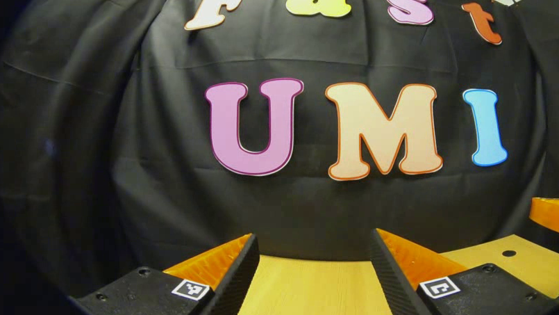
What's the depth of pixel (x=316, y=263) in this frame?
Depth: 64.3 cm.
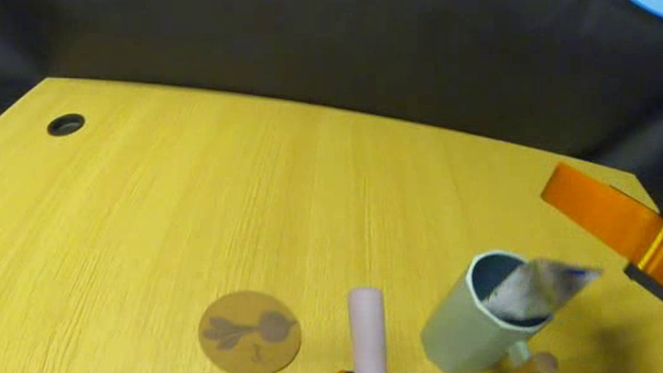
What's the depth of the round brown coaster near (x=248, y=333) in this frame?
Depth: 31.9 cm.
